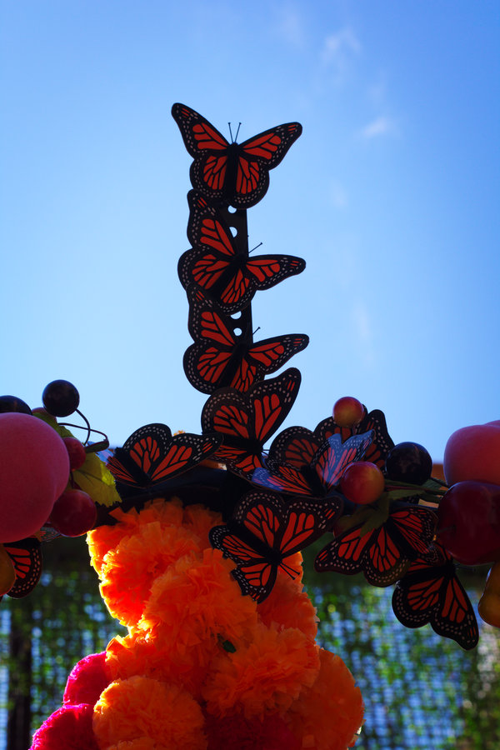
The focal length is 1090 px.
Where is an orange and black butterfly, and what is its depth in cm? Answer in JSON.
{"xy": [270, 537], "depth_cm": 85.5}
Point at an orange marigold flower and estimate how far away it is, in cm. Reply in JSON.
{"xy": [198, 602], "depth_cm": 84.2}
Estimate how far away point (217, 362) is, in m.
0.962
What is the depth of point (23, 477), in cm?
72.8
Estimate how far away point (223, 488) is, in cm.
92.4
